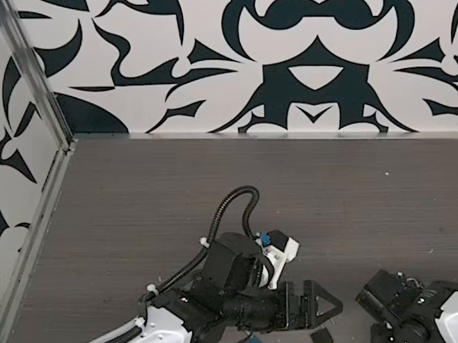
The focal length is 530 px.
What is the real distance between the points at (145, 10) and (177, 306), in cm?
64.8
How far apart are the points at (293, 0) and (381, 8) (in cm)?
17.6
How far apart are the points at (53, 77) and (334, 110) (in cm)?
63.2
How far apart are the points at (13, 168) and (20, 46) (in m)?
0.247
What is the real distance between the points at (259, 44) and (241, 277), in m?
0.587
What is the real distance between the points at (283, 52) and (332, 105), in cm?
18.6
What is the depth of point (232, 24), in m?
1.056
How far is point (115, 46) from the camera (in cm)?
110.0
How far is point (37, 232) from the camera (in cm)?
112.9
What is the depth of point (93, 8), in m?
1.031
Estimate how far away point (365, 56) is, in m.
1.124
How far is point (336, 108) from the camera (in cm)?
123.4
